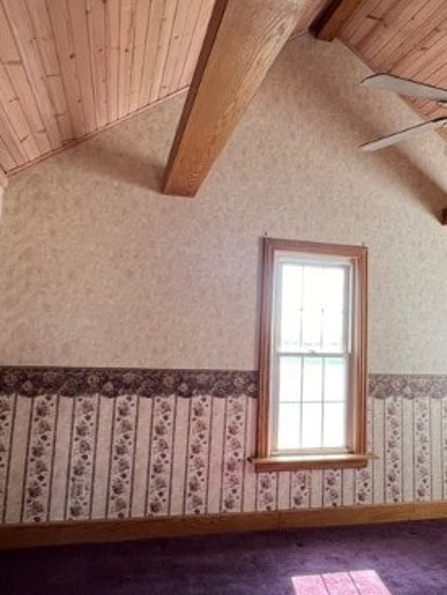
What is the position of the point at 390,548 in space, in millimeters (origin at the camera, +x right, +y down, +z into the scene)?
(1221, 1800, 3706)

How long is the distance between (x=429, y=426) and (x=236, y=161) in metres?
2.78

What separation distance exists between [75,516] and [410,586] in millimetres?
2264

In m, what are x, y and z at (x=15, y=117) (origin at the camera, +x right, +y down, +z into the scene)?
(-1.16, -1.02, 2.97)

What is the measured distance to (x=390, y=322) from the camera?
4.34m

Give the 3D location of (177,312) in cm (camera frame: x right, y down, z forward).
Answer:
(-33, 11, 397)

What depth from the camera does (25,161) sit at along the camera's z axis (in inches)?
145

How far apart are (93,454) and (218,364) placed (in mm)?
1083

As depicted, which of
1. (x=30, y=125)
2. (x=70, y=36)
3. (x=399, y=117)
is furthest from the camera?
(x=399, y=117)

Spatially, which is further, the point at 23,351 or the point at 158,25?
the point at 23,351

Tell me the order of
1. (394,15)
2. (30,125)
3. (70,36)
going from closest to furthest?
(70,36), (30,125), (394,15)

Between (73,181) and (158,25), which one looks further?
(73,181)

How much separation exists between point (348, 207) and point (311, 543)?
2.64 metres

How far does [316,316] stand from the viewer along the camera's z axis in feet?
14.0

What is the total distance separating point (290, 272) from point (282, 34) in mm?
2513

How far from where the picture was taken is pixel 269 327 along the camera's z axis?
13.3 feet

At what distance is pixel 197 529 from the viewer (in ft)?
12.7

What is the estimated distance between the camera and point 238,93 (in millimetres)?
2280

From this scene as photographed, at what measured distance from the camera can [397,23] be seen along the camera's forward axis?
3.78 meters

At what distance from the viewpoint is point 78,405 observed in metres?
3.78

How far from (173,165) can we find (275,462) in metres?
2.32

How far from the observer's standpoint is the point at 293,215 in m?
4.18

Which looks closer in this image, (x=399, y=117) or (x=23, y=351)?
(x=23, y=351)
